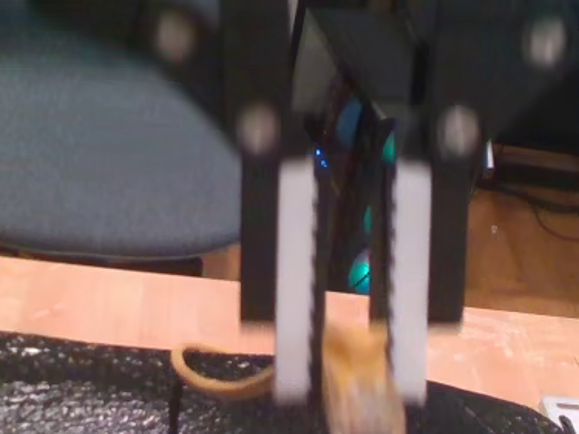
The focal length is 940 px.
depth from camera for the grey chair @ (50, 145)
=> Looks like 137.2 centimetres.
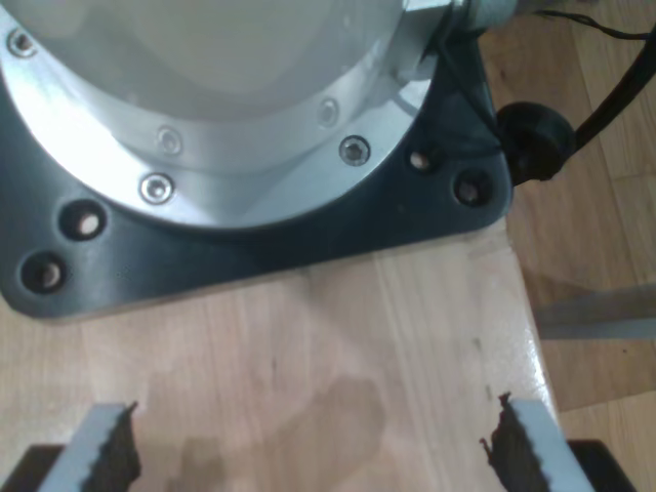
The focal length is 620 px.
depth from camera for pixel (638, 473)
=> Looks like 102.4 centimetres.
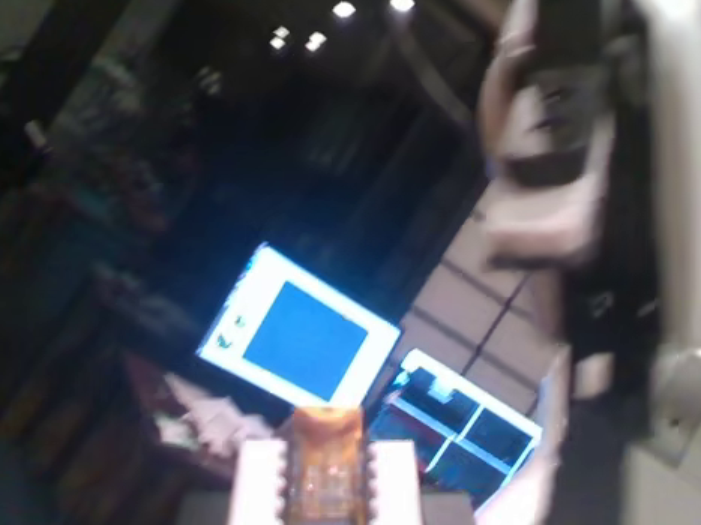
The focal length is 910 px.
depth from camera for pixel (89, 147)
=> Looks like 273.4 centimetres.
